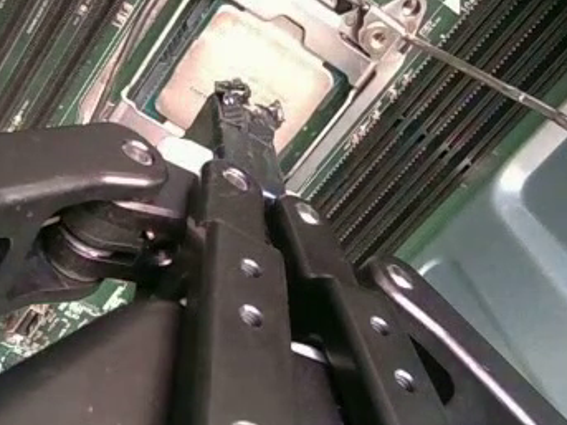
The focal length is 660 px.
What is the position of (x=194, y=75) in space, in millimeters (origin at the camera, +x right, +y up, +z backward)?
(-26, 40, -187)

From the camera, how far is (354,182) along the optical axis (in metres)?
0.223

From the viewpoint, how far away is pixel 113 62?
18.6 cm

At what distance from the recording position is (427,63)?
207 millimetres

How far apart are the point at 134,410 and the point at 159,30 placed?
0.444 feet

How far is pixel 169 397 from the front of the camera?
0.076m

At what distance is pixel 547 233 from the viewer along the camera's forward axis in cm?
20.9

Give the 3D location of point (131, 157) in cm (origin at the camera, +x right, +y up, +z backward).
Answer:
(-2.6, 0.9, -11.1)

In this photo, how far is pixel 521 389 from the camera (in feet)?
0.375

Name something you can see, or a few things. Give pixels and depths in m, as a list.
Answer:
- thin metal lever (501,86): 0.159 m

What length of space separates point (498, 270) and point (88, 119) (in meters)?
0.134

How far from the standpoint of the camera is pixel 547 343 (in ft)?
0.624

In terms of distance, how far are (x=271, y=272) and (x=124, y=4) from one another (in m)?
0.113

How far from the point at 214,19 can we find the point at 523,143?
0.114 metres

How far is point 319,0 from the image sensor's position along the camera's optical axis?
0.604ft

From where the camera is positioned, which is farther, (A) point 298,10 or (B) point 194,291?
(A) point 298,10

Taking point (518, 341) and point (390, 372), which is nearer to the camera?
point (390, 372)

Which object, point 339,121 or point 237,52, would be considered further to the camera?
point 339,121
